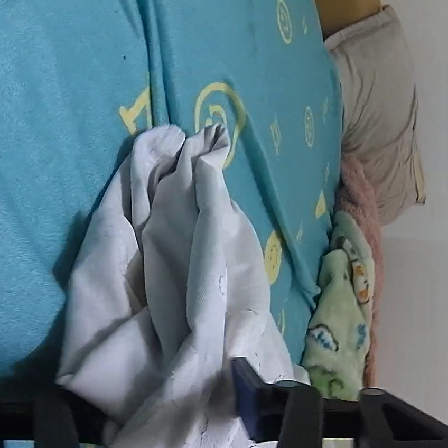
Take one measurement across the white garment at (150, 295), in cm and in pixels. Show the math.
Real size ≈ 8.9 cm
Edge pixels: (69, 288), (269, 307)
Apparent size = √((269 - 69)² + (307 - 288)²) = 201 px
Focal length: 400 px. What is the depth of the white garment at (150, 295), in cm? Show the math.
Depth = focal length × real size / apparent size = 400 × 8.9 / 201 = 17.7 cm
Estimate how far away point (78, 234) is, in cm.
18.1
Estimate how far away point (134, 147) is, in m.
0.194
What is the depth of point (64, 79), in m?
0.170
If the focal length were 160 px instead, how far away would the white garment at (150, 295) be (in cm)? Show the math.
Depth = focal length × real size / apparent size = 160 × 8.9 / 201 = 7.1 cm
